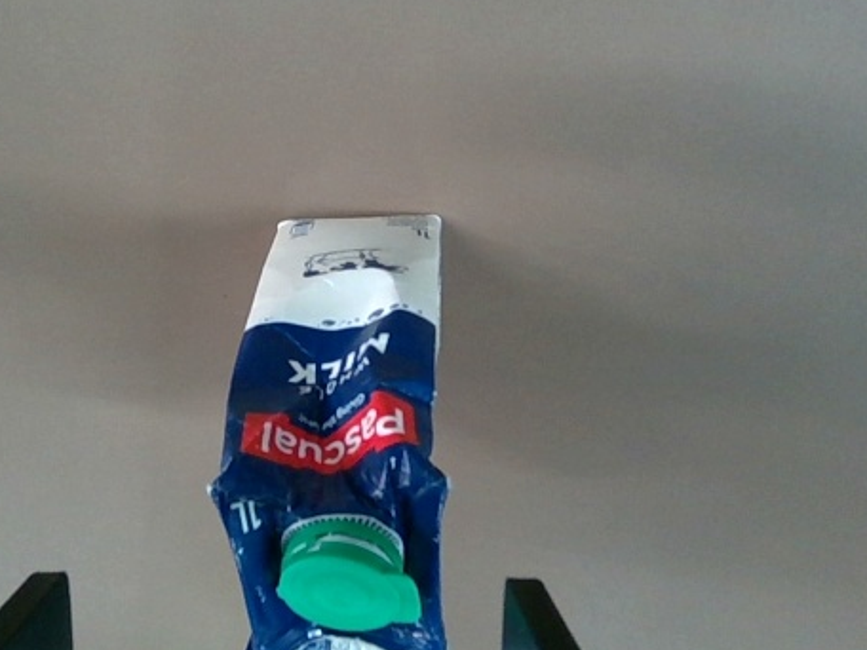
Operator: Verify: width of the green cap at [348, 574] > 0.02 m? True or false?
Robot: True.
